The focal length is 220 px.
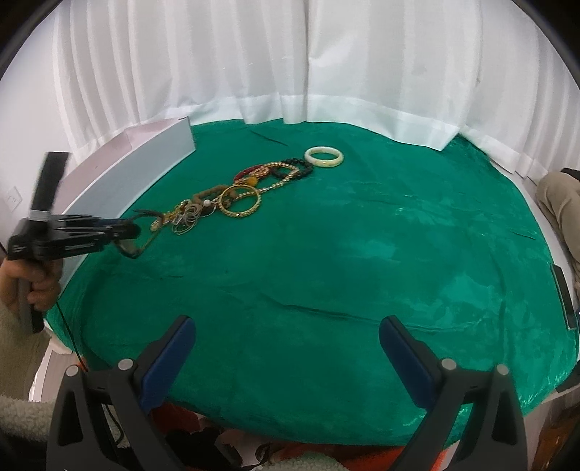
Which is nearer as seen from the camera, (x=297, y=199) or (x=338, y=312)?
(x=338, y=312)

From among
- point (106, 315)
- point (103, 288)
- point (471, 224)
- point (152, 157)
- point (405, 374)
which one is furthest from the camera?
point (152, 157)

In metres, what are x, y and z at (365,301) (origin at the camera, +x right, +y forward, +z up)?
(0.086, 0.227, -0.056)

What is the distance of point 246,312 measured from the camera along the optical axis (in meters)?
0.23

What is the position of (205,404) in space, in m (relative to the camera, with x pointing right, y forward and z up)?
(-0.077, 0.165, -0.148)

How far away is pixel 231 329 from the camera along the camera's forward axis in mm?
215

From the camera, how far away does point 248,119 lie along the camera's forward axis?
1.916 ft

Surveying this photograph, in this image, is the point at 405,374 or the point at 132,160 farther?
the point at 132,160

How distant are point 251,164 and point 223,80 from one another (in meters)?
0.40

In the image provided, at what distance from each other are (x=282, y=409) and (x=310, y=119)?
0.67m

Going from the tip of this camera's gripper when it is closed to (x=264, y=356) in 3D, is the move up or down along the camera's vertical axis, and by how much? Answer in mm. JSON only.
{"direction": "down", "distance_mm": 67}

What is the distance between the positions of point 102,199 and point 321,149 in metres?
0.46

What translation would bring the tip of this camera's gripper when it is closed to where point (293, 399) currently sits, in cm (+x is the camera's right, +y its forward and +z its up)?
(0.5, 3.9, -9.9)

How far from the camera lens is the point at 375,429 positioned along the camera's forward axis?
14.1 centimetres

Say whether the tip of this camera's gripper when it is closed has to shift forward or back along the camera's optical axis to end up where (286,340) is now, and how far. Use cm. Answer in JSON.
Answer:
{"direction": "forward", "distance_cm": 7.7}

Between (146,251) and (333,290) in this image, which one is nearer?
(333,290)

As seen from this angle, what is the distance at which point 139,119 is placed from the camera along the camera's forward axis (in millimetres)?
642

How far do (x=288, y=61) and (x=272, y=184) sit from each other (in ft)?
1.32

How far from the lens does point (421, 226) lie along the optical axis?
293mm

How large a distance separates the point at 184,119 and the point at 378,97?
50.8cm

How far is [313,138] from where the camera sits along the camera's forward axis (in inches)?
19.60

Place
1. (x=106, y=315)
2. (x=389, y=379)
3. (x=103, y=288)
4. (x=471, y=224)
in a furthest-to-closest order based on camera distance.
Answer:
(x=471, y=224) > (x=103, y=288) > (x=106, y=315) > (x=389, y=379)

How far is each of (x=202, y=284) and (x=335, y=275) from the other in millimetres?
157

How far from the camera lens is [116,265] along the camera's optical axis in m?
0.28

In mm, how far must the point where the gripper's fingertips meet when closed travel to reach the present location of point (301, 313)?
100

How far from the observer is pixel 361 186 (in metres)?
0.36

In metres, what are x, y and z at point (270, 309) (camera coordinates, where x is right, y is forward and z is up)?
(-0.017, 0.228, -0.063)
